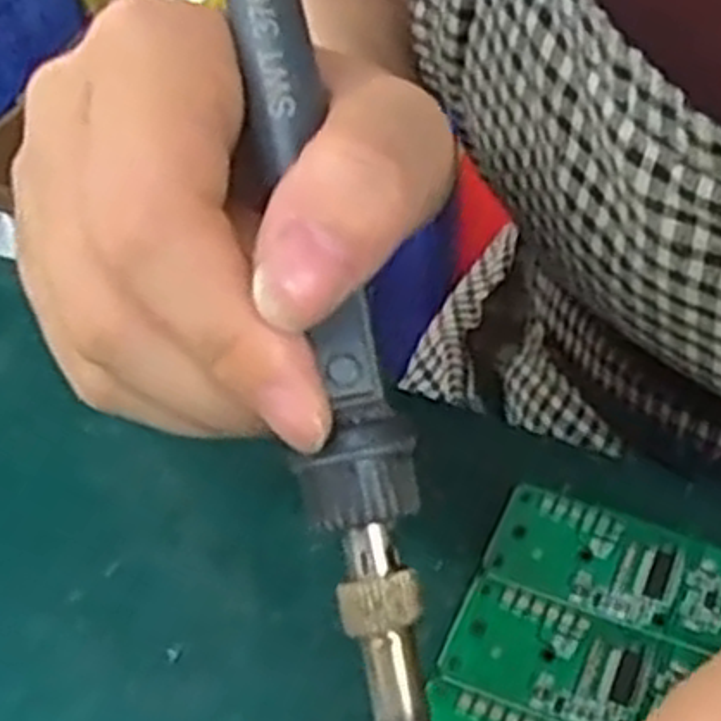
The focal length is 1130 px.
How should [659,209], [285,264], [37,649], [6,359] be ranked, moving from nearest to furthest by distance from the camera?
[285,264]
[659,209]
[37,649]
[6,359]

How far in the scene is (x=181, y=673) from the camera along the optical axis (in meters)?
0.232

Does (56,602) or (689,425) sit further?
(689,425)

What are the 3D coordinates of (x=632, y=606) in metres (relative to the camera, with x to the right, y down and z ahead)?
(0.052, 0.047, 0.214)

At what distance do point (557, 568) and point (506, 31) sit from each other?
107 mm

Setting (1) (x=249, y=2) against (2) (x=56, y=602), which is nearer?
(1) (x=249, y=2)

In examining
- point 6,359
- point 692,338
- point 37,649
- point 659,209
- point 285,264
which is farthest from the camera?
point 6,359

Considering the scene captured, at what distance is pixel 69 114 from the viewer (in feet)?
0.611

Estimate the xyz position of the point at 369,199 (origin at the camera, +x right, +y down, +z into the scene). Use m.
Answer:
(0.002, -0.024, 0.168)

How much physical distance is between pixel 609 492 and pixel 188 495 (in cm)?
9.2

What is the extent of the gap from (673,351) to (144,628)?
12.0cm

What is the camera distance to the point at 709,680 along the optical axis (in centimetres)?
16.3

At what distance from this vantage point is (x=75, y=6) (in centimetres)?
119.9

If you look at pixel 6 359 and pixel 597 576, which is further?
pixel 6 359

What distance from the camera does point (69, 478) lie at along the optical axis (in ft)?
0.859

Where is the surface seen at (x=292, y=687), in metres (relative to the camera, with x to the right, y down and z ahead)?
(-0.013, 0.063, 0.227)

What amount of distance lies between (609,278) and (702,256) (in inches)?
1.12

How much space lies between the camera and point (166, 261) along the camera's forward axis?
165 millimetres

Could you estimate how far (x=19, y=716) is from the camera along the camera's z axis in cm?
23.0

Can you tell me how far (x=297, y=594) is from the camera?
0.786 feet

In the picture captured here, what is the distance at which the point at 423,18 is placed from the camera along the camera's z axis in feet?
0.835

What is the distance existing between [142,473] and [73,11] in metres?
1.058
